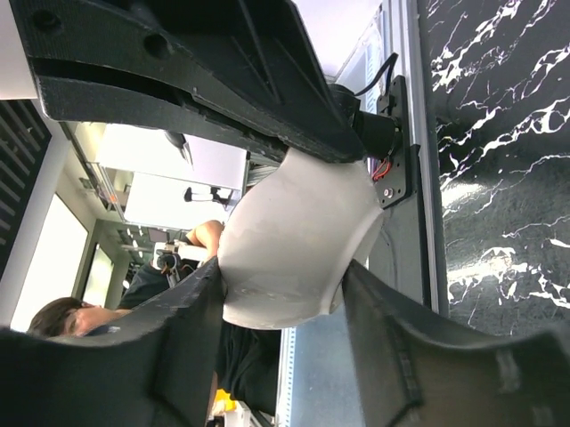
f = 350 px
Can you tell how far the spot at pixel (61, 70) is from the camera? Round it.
I'd estimate 13 cm.

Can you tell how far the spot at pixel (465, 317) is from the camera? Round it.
I'd estimate 34 cm.

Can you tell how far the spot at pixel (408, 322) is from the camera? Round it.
I'd estimate 8 cm.

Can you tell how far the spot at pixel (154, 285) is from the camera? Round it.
I'd estimate 114 cm.

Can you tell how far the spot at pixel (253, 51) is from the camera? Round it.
I'd estimate 13 cm.

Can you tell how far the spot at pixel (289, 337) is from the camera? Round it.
I'd estimate 84 cm.

